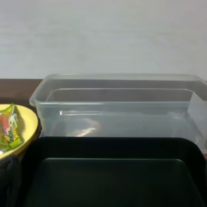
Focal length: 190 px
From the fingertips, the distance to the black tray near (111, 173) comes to 210 mm.
